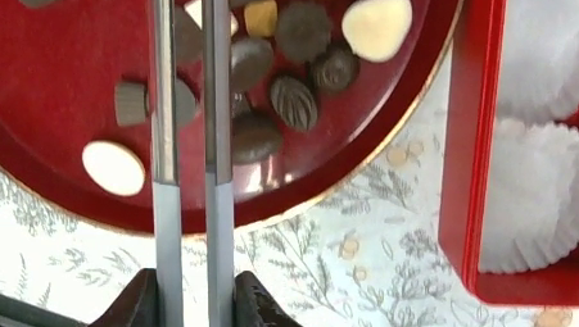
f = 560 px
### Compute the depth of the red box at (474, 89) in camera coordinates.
It's roughly 278 mm from the lens.

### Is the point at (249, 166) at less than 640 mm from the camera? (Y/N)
Y

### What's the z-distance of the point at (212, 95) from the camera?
Depth: 136 mm.

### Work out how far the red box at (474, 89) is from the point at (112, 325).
approx 226 mm

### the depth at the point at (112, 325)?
Somewhere near 94 mm.

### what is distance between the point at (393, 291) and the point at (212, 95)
It comes to 252 mm.

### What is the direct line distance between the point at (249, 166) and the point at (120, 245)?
Roughly 107 mm in a straight line.

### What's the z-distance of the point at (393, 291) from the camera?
About 353 mm from the camera.

